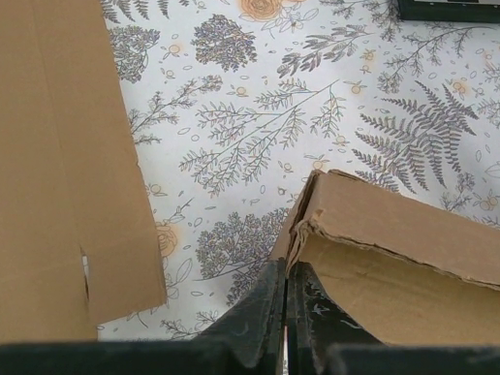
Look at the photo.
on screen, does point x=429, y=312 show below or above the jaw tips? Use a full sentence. Point x=429, y=312 appears below the jaw tips in the frame.
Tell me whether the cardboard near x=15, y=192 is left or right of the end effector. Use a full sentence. To center on the cardboard near x=15, y=192, the arm must translate left.
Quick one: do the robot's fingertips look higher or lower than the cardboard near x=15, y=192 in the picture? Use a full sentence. In the picture, the robot's fingertips appear lower than the cardboard near x=15, y=192.
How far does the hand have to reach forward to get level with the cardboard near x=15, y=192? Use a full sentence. The forward offset of the cardboard near x=15, y=192 from the gripper's fingertips along the gripper's pointing direction is 13.7 centimeters.
